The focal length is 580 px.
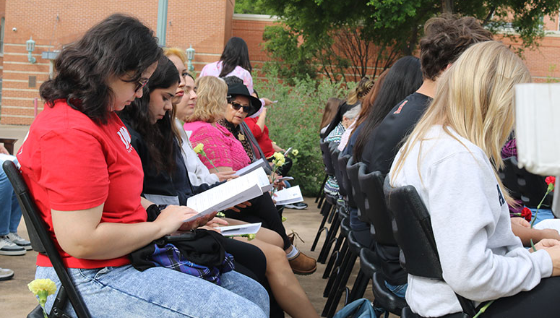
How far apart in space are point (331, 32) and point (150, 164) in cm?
2432

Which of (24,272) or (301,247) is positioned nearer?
(24,272)

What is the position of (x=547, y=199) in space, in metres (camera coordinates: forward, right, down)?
(3.63, 1.65, 0.25)

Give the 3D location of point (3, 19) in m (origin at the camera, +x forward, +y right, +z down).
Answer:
(41.16, -19.85, -10.03)

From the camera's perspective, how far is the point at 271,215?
4359mm

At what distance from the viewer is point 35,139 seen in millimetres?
1904

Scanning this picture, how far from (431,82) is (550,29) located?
36.3m

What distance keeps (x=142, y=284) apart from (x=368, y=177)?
115 cm

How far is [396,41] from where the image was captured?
81.5 feet

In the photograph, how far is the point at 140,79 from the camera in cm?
213

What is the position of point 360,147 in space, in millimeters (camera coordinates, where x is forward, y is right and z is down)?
(3804, 523, -78)

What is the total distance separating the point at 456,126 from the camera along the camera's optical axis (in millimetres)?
2068

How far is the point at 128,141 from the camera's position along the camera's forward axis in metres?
2.31

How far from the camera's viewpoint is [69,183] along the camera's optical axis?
1.82m

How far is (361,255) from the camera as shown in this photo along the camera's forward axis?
3.32 meters

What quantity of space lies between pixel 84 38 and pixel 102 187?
575mm

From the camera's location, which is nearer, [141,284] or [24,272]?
[141,284]

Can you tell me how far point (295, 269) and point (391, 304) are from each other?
80.4 inches

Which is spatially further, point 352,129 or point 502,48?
point 352,129

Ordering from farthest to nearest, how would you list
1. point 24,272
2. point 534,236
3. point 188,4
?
point 188,4
point 24,272
point 534,236

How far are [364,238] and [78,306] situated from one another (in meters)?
2.06

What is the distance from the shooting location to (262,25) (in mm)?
29398

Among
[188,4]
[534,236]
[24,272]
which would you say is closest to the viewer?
[534,236]
